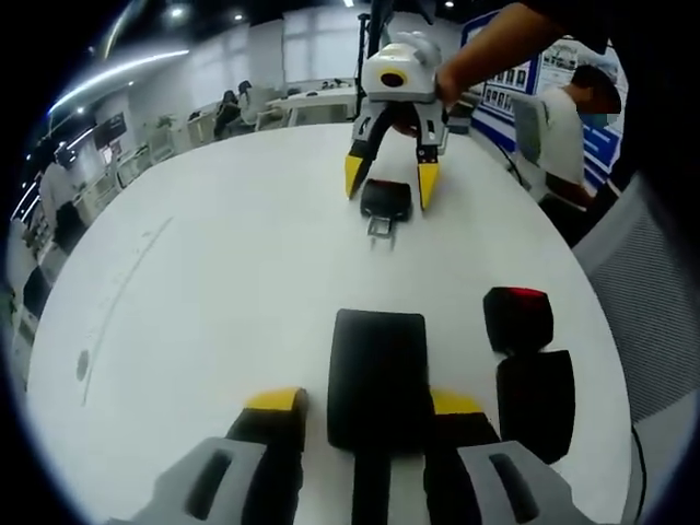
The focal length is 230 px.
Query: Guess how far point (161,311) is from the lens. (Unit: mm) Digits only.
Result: 159
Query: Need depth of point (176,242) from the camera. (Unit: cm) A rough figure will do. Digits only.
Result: 22
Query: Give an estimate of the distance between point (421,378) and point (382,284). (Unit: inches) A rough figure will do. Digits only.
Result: 4
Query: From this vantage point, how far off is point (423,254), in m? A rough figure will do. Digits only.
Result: 0.20
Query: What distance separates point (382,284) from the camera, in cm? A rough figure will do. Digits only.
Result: 18
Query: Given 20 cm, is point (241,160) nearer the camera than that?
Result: no
